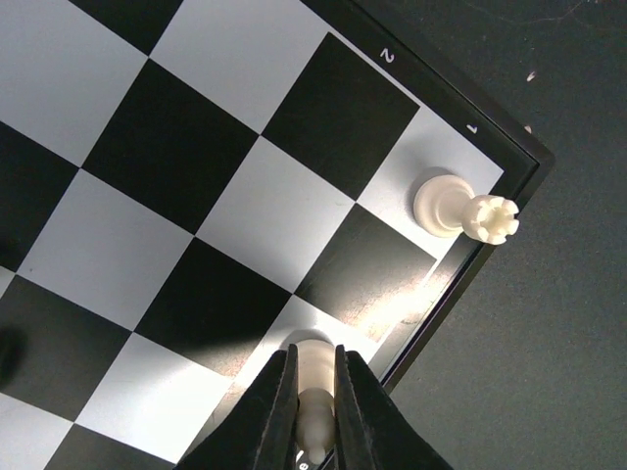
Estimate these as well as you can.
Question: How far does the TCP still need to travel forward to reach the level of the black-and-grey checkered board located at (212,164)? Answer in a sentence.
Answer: Depth-wise, along the approach, the black-and-grey checkered board located at (212,164) lies in front of the fingers by 2.4 centimetres.

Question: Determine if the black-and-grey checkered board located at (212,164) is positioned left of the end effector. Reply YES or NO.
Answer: YES

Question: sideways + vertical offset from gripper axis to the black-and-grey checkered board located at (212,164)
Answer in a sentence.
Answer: To line the gripper up with the black-and-grey checkered board located at (212,164) in its own frame, it should move 2.7 centimetres to the left and 4.6 centimetres up.

